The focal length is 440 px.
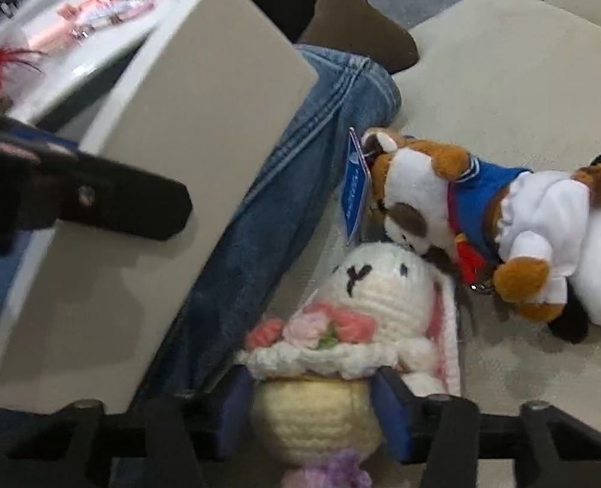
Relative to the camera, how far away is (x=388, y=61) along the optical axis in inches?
14.92

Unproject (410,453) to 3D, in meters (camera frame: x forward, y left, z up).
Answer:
(0.087, -0.024, -0.045)

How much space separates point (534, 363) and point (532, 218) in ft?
0.287

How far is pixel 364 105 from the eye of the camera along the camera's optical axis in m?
0.301

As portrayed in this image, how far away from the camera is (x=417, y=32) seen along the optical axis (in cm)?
42.2

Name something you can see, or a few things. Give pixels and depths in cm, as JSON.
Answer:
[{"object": "sofa", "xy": [531, 64], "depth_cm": 32.8}, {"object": "crocheted bunny", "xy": [357, 322], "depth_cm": 16.2}, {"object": "plush dog", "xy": [447, 202], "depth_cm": 18.3}]

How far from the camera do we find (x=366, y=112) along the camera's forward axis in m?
0.300

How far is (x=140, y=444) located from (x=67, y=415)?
1.6cm

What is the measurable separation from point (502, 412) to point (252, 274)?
142mm

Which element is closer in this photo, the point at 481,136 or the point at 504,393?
the point at 504,393

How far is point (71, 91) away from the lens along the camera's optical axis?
52.7cm

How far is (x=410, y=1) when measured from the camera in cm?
118.7

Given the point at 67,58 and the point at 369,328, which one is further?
the point at 67,58

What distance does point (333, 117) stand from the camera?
0.952 ft

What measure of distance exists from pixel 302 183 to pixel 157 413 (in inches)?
7.44

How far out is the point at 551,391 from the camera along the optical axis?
182mm

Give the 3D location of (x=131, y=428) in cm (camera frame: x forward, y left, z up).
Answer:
(8.1, 3.5, -3.7)

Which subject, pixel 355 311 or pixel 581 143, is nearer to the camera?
pixel 355 311
